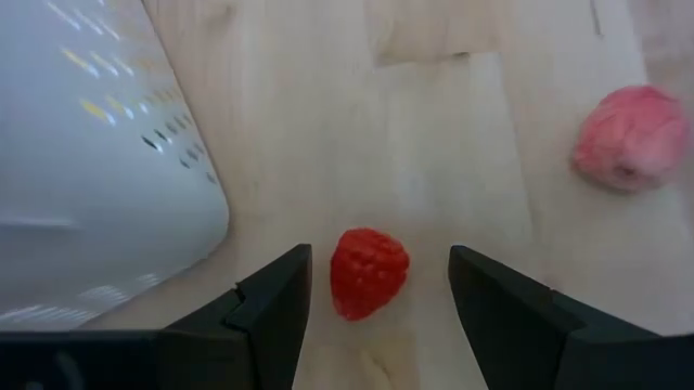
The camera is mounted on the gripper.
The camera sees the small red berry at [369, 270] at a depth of 129 millimeters.
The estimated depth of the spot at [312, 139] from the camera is 154 millimeters.
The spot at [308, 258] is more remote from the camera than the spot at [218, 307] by 31 millimeters.
